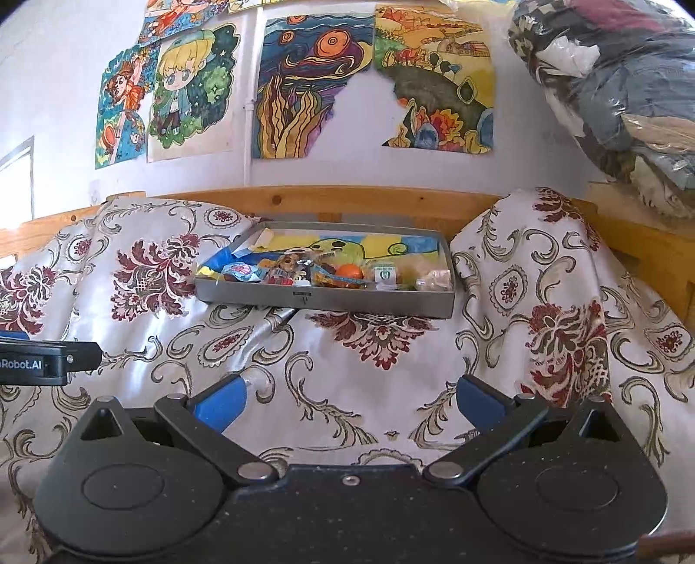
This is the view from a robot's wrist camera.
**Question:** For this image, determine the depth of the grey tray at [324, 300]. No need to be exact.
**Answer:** Approx. 40 cm.

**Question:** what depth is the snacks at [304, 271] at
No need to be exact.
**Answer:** Approx. 45 cm.

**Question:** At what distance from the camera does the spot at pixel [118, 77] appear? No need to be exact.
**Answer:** Approx. 60 cm.

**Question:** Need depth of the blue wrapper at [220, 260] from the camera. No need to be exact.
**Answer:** Approx. 48 cm.

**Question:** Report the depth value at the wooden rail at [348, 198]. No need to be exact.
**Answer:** Approx. 61 cm.

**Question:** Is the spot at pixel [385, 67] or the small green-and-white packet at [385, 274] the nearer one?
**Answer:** The small green-and-white packet at [385, 274].

